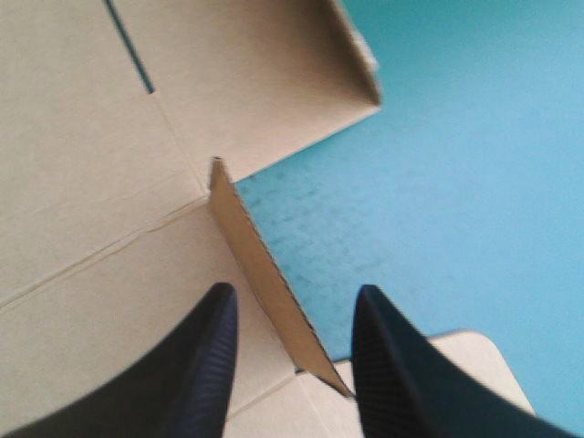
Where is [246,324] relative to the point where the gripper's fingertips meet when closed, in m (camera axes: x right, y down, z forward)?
(-0.023, 0.030, 0.101)

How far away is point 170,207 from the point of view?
22.4 cm

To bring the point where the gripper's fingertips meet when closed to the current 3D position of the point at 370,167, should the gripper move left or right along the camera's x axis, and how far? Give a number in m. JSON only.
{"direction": "right", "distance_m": 0.041}

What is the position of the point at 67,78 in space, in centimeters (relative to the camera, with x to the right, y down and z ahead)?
(-11.0, -5.9, 22.4)

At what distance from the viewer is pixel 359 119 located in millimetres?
241

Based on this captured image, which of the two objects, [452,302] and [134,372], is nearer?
[134,372]

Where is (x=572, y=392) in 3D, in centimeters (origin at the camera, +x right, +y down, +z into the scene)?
(15.1, 10.5, 24.3)

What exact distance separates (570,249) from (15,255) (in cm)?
28.5

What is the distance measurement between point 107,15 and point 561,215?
0.262 m

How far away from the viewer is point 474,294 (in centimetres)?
24.0

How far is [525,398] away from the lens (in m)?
0.238

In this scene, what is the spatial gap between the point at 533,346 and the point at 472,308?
0.129ft

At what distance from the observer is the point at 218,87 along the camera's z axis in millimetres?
233

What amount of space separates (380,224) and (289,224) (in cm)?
4.8

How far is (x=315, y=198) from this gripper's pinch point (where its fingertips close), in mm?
115

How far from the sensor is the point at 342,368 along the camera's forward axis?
226 millimetres

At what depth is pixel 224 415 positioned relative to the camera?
0.349 ft

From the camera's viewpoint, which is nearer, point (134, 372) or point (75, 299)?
point (134, 372)

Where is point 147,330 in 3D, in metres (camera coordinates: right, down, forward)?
(-0.068, 0.064, 0.216)

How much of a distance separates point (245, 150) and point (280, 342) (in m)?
0.098

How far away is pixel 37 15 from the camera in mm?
226

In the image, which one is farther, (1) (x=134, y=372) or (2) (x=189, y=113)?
(2) (x=189, y=113)

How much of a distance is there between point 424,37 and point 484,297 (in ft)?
0.471

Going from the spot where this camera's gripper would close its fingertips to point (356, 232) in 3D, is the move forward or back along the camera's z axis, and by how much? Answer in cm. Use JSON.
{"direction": "forward", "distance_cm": 11.2}

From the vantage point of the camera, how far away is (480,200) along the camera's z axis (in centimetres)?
24.5
